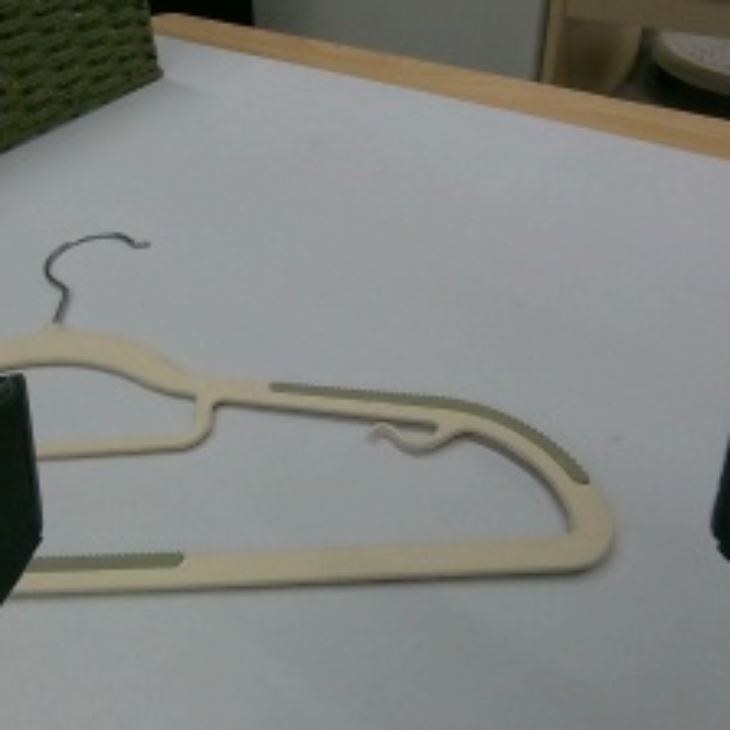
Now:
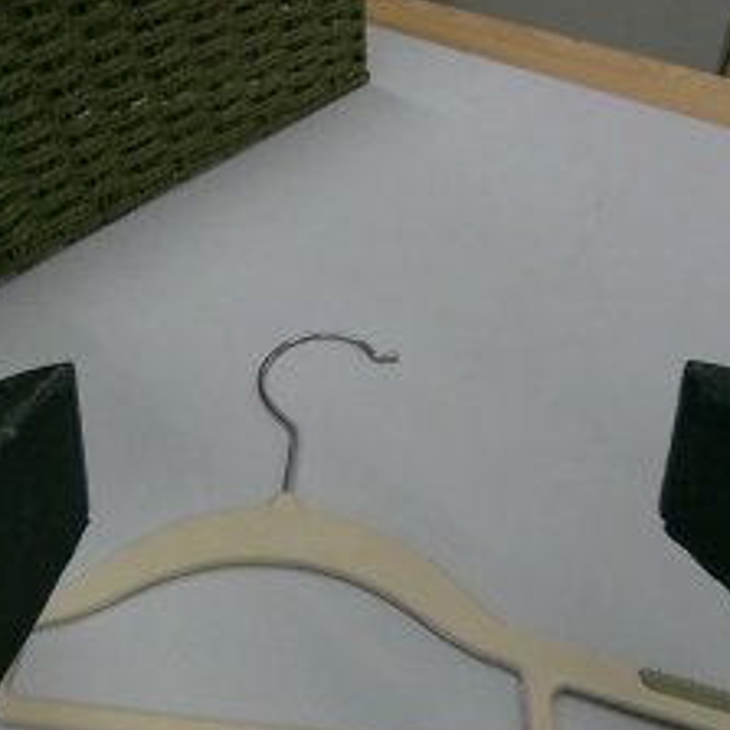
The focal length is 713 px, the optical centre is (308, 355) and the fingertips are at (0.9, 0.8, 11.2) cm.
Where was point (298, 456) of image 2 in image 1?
[68, 304]
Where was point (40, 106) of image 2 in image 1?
out of view
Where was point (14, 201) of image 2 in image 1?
out of view
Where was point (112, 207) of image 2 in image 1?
out of view
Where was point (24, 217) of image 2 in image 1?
out of view
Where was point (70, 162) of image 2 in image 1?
out of view
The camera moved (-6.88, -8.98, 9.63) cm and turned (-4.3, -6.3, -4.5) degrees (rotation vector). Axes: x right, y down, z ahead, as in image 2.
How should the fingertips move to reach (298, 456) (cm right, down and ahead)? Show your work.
Match in image 1: (68, 304)
Lens distortion: small
With the camera's turn undone = (68, 304) rotated by (4.3, 6.3, 4.5) degrees = (157, 237)
Parallax in y = 237 − 456 = -219 px
Pixels from centre = 237 − 355 = -118 px
Depth = (focal length × move down − pixels from centre × move ahead) / parallax = (713 × (-8.98) − (-118) × 9.63) / (-219) = (-6402.74 − (-1136.34)) / (-219) = -5266.4 / (-219) = 24.0 cm
Right of the camera = (x − centre x) × depth / focal length = (298 − 308) × 24.0 / 713 = -0.3 cm
Down from the camera = (y − centre y) × depth / focal length = (456 − 355) × 24.0 / 713 = 3.4 cm
From the fingertips = (right, down, depth) − fingertips = (-0.3, 3.4, 24.0) − (0.9, 0.8, 11.2) = (-1.2, 2.6, 12.8) cm
Between the fingers? no
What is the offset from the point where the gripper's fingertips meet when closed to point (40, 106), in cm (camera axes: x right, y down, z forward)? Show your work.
Match in image 1: out of view, so can't triangulate
Depth ≈ 29.7 cm
Right of the camera = (x − centre x) × depth / focal length = (40 − 308) × 29.7 / 713 = -11.2 cm
Down from the camera = (y − centre y) × depth / focal length = (106 − 355) × 29.7 / 713 = -10.4 cm
From the fingertips = (right, down, depth) − fingertips = (-11.2, -10.4, 29.7) − (0.9, 0.8, 11.2) = (-12.1, -11.2, 18.5) cm
Between the fingers? no
